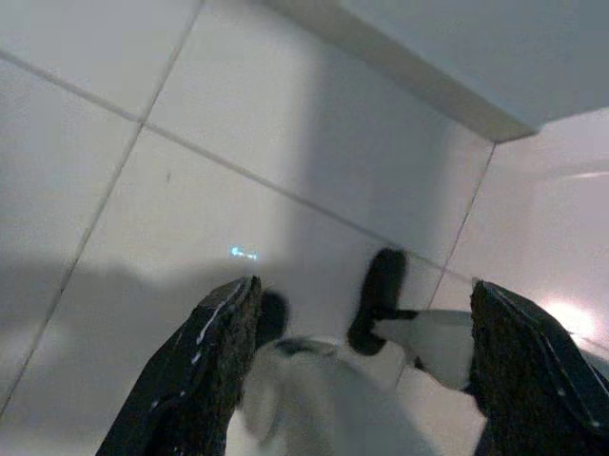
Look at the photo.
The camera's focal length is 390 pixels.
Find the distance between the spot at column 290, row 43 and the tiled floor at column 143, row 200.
34.9 centimeters

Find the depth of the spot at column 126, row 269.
57.5 centimeters

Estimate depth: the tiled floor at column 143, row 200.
58.3 centimeters

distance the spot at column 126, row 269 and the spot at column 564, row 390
60.1 centimeters

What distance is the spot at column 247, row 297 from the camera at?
10.5 centimeters

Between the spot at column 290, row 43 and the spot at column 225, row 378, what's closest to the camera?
the spot at column 225, row 378

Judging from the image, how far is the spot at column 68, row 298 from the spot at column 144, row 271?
10.9 centimeters

